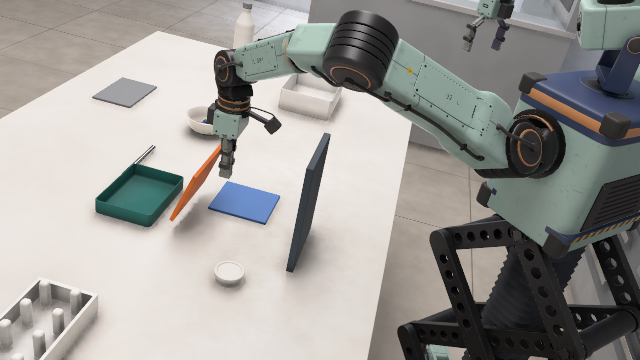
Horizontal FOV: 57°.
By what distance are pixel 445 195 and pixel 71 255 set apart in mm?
2335

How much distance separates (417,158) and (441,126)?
259.6 cm

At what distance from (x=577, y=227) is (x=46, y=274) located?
0.97 metres

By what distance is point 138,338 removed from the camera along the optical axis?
1.00m

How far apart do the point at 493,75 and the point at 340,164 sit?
6.522ft

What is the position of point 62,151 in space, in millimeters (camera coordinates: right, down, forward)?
(-635, -70, 1456)

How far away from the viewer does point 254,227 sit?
1334 mm

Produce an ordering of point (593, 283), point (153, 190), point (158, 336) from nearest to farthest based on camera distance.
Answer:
point (158, 336)
point (153, 190)
point (593, 283)

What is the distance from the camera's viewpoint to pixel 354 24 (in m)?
0.85

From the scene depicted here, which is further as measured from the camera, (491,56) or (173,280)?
(491,56)

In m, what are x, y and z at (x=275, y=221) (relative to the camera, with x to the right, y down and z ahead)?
(-0.103, 0.096, 1.369)

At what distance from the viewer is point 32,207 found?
124.9cm

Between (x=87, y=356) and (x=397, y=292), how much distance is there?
162.1cm

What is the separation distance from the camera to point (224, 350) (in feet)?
3.33

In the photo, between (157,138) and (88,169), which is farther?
(157,138)

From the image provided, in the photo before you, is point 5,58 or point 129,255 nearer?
point 129,255

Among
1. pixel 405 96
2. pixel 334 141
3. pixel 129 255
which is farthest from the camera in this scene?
pixel 334 141

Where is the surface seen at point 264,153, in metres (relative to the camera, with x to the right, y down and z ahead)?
(-0.154, -0.073, 1.637)

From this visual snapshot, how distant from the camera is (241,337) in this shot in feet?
3.43

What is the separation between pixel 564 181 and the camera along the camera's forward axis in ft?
3.39

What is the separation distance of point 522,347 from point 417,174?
2139 millimetres

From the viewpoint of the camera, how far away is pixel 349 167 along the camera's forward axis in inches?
65.32

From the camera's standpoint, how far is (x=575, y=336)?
109.0 centimetres
